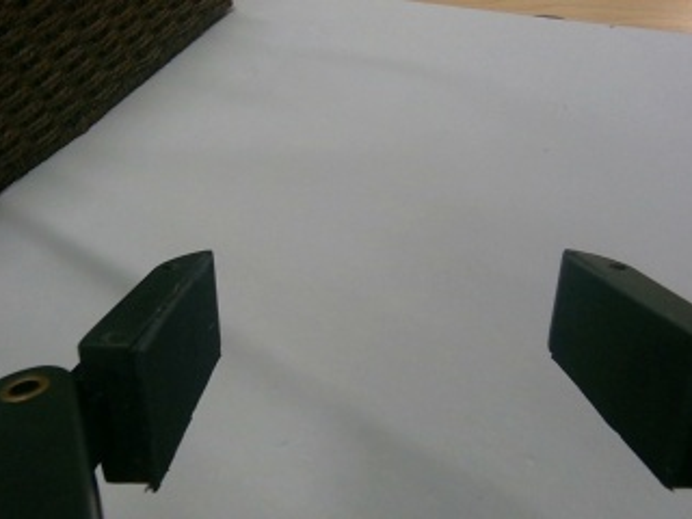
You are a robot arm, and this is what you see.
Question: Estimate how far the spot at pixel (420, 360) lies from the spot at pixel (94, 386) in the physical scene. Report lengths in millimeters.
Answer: The distance is about 155 millimeters.

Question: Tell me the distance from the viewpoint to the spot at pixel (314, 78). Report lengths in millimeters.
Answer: The depth is 339 millimeters.

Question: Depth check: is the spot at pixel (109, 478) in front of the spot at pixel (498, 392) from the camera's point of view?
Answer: yes

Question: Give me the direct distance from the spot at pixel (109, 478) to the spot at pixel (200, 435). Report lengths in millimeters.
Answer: Best guess: 140 millimeters.

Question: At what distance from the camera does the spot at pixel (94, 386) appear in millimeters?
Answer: The camera is 67 millimeters from the spot at pixel (94, 386).

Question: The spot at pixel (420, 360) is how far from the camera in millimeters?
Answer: Roughly 204 millimeters.

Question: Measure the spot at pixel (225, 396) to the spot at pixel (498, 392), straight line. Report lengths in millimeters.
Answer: Close to 117 millimeters.

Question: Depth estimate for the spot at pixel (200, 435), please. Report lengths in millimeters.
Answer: The camera is 202 millimeters from the spot at pixel (200, 435).

